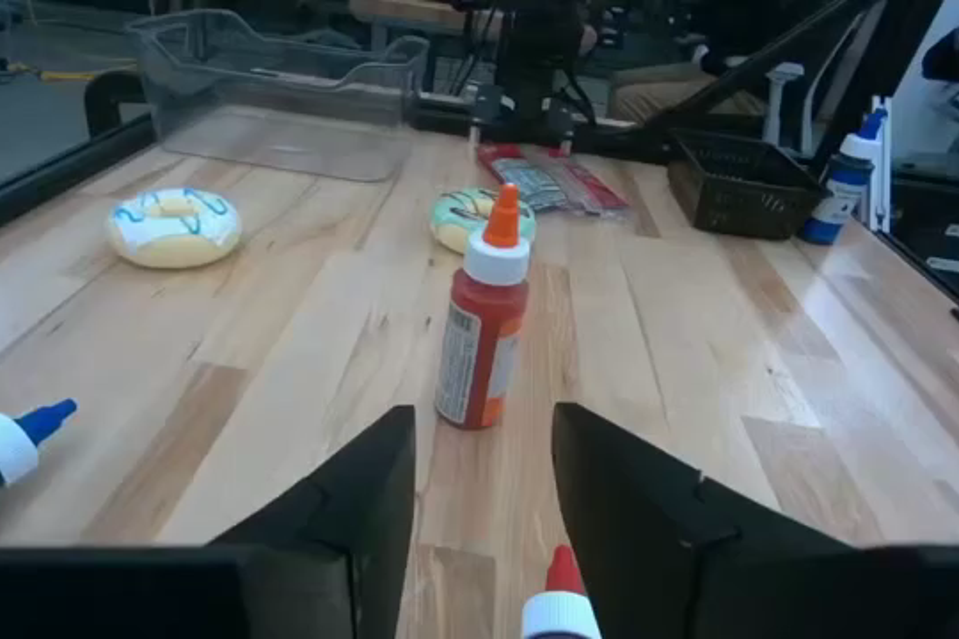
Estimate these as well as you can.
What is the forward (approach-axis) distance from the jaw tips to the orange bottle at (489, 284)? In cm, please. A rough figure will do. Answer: 14 cm or so.
